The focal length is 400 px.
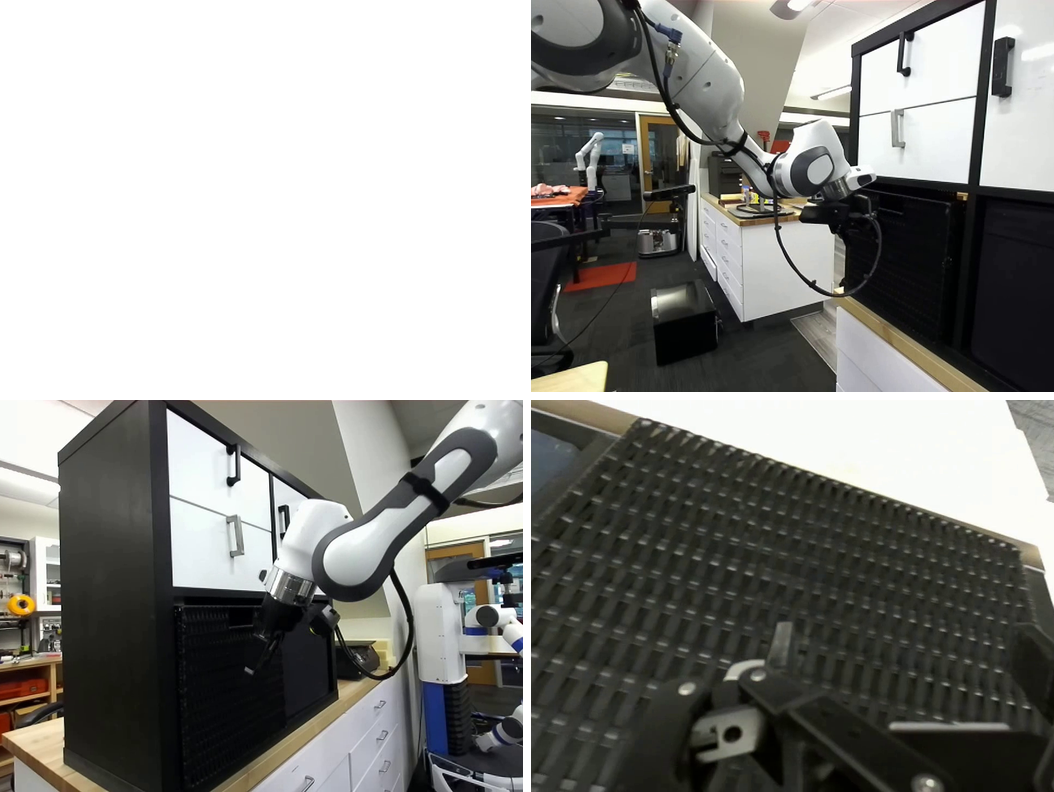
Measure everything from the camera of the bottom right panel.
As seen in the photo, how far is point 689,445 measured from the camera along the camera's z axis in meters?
0.354

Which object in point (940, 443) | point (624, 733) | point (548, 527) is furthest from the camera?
point (940, 443)

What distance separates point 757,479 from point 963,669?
0.225 metres

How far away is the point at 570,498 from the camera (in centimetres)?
28.5

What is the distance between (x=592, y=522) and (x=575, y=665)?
106mm

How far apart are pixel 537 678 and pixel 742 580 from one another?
0.123 meters

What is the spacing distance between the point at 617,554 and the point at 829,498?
179mm

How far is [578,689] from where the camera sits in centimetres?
20.8

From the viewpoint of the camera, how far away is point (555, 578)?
0.802 ft

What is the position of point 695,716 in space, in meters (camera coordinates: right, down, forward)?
(-0.024, 0.030, 0.103)

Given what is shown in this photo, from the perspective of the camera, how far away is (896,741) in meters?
0.079

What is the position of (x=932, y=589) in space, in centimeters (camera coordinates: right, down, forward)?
(11.3, -0.5, 31.1)

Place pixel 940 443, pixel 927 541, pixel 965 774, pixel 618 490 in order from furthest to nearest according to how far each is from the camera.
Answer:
1. pixel 940 443
2. pixel 927 541
3. pixel 618 490
4. pixel 965 774

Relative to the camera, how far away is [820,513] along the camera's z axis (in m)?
0.338

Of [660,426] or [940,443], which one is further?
[940,443]

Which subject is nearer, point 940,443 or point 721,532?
point 721,532

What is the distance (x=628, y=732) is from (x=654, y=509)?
0.531 feet

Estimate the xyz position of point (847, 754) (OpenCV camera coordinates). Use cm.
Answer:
(1.1, 3.2, 7.9)

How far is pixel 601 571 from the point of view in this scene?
25.5 centimetres

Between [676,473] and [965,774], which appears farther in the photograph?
[676,473]

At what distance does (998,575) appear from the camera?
1.113 ft

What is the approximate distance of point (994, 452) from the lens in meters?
0.429

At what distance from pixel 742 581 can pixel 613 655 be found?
0.296ft
